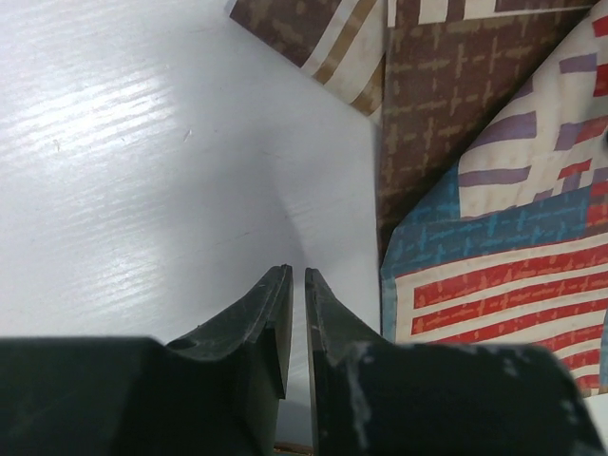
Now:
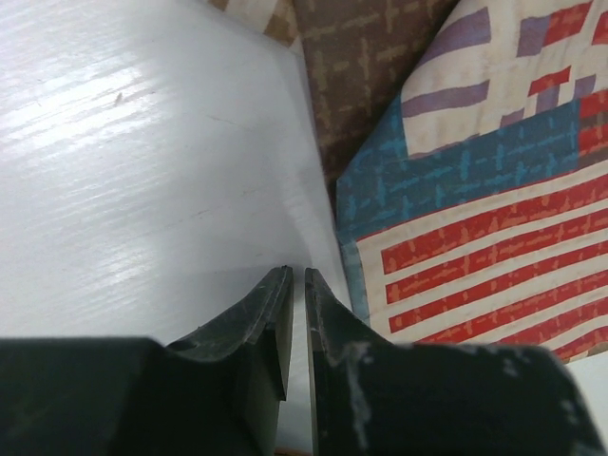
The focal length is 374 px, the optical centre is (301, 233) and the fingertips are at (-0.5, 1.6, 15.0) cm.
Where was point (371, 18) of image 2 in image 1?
[440, 103]
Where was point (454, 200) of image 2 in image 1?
[479, 252]
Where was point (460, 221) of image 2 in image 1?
[481, 270]
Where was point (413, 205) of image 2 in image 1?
[445, 252]
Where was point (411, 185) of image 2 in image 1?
[447, 236]
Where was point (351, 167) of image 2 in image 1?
[410, 220]
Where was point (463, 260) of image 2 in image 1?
[479, 303]
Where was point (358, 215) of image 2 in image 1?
[402, 256]
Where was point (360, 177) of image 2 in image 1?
[412, 227]
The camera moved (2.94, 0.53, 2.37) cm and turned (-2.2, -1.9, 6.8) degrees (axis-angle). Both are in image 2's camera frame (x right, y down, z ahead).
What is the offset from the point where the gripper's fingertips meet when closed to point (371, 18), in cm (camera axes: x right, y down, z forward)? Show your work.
Match in image 1: (440, 103)
Lens distortion: small
Corrected for the turn = (440, 103) rotated by (2.2, 1.9, -6.8) degrees = (439, 68)
Shift in x = 439 - 371 = 68 px
Pixels from centre = 439 - 301 = 138 px
Depth = (focal length * move right - pixels from centre * move ahead) / shift = (374 * 2.94 - 138 * 2.37) / 68 = (1099.56 - 327.06) / 68 = 772.5 / 68 = 11.4 cm
Right of the camera: about 2.2 cm
Down from the camera: about -6.7 cm
Offset = (right, down, depth) - fingertips = (2.2, -6.7, 11.4) - (-0.5, 1.6, 15.0) = (2.7, -8.3, -3.6) cm
Between the fingers? no
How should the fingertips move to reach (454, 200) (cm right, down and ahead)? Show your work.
Match in image 1: (479, 252)
Lens distortion: small
Corrected for the turn = (479, 252) rotated by (2.2, 1.9, -6.8) degrees = (495, 216)
Shift in x = 495 - 454 = 41 px
Pixels from centre = 495 - 301 = 194 px
Depth = (focal length * move right - pixels from centre * move ahead) / shift = (374 * 2.94 - 194 * 2.37) / 41 = (1099.56 - 459.78) / 41 = 639.78 / 41 = 15.6 cm
Right of the camera = (x - centre x) * depth / focal length = (454 - 301) * 15.6 / 374 = 6.4 cm
Down from the camera = (y - centre y) * depth / focal length = (200 - 233) * 15.6 / 374 = -1.4 cm
Offset = (right, down, depth) - fingertips = (6.4, -1.4, 15.6) - (-0.5, 1.6, 15.0) = (6.9, -3.0, 0.6) cm
Between the fingers? no
